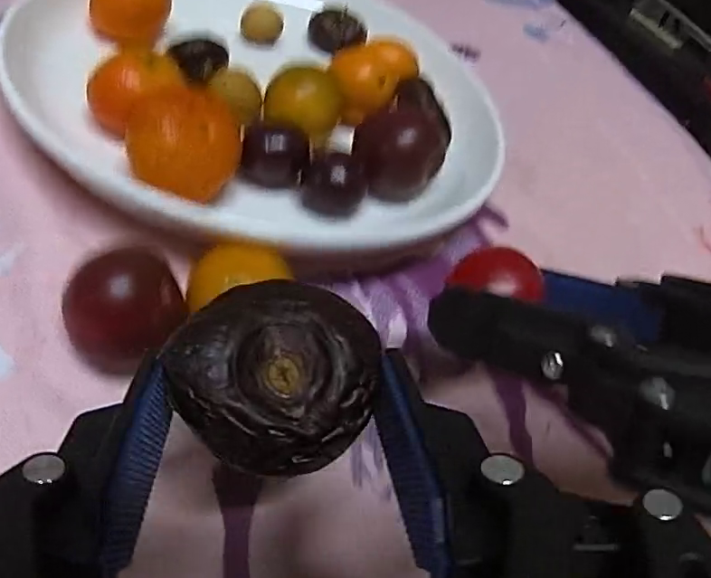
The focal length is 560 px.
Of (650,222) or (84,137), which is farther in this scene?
(650,222)

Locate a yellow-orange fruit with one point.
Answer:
[234, 270]

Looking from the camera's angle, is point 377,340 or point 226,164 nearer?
point 377,340

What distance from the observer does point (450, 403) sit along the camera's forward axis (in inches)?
8.06

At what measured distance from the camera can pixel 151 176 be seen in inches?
7.20

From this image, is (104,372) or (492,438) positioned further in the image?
(492,438)

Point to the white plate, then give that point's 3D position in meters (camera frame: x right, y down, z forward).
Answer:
(62,83), at (-0.136, -0.095, 0.222)

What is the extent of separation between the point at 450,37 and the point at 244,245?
1.025ft

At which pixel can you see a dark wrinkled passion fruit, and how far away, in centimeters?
(274, 378), 10.7 centimeters

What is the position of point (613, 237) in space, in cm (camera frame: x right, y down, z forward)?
(15.4, -2.7, 30.5)

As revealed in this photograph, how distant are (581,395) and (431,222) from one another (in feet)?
0.346

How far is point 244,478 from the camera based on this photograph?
0.161m

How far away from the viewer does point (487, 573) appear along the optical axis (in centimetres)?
7.2

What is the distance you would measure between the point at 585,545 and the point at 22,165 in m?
0.227

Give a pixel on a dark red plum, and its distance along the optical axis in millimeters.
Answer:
(118, 307), 147 millimeters

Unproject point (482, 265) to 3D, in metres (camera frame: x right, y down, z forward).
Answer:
(0.037, -0.006, 0.159)

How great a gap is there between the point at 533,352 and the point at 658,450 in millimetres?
45

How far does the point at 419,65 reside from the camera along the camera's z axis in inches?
11.59

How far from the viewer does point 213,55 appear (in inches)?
9.04

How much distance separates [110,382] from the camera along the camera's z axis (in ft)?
0.536

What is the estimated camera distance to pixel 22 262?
172 mm
